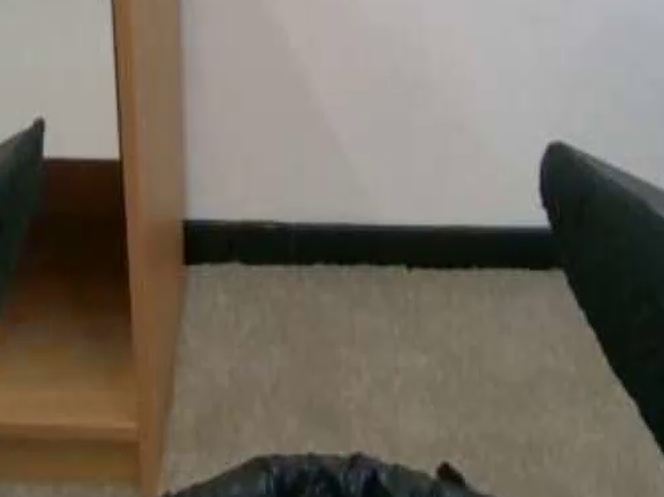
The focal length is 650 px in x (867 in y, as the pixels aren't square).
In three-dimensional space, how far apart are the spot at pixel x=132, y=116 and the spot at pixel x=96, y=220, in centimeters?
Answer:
35.8 centimeters.
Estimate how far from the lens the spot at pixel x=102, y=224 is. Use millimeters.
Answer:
799 millimeters.
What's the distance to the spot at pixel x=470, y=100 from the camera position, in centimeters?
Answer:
86.0 centimeters.
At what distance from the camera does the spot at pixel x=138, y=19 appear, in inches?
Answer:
19.2 inches.
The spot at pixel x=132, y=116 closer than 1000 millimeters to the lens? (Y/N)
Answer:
Y.
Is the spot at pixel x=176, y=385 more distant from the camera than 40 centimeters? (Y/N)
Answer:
Y.
